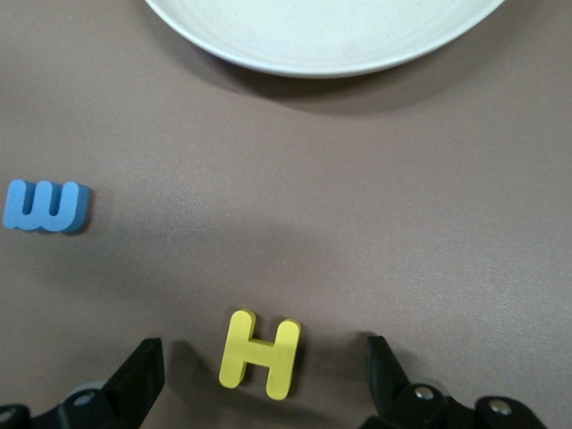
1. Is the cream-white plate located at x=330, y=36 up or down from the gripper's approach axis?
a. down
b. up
b. up
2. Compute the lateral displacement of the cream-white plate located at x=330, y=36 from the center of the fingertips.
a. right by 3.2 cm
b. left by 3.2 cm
a. right by 3.2 cm
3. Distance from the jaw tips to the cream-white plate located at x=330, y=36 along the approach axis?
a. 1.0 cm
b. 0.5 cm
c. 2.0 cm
c. 2.0 cm
